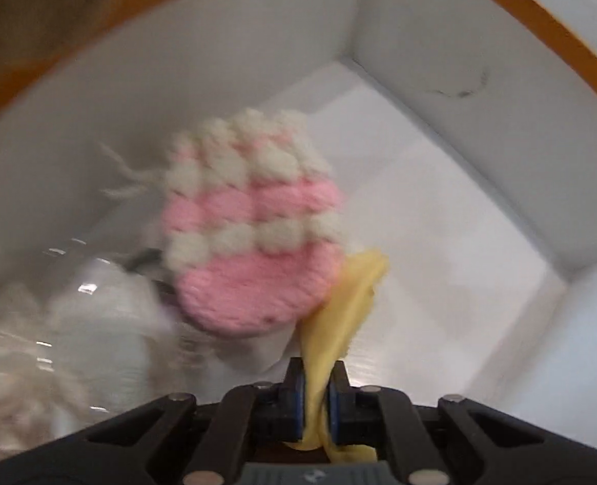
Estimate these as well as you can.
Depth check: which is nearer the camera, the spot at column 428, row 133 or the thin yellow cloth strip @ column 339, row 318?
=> thin yellow cloth strip @ column 339, row 318
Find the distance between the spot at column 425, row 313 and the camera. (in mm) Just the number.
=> 183
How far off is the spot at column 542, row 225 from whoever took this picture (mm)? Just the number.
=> 190
